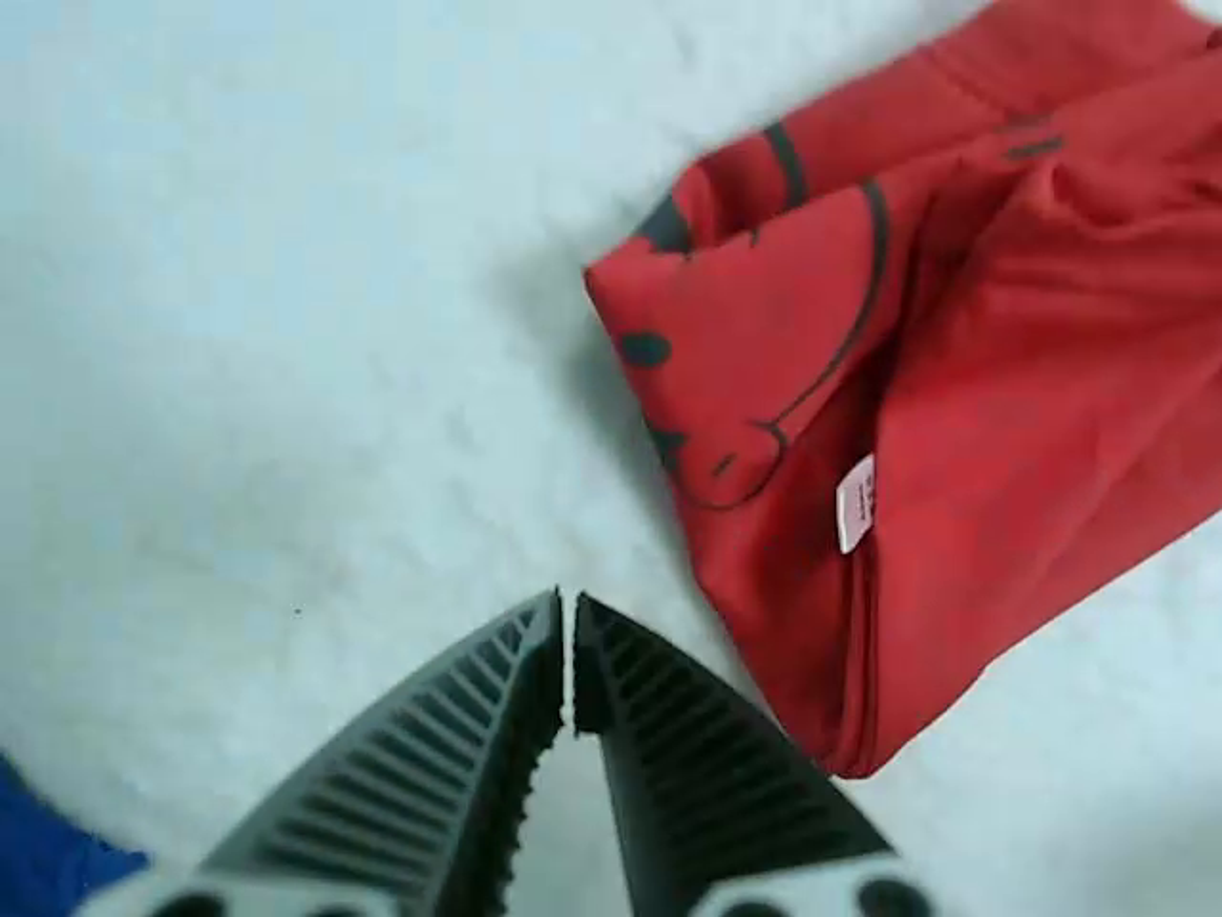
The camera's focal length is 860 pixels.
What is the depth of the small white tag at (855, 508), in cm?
18.9
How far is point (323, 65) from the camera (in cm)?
20.7
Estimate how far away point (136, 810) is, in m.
0.250
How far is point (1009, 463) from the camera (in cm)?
19.0
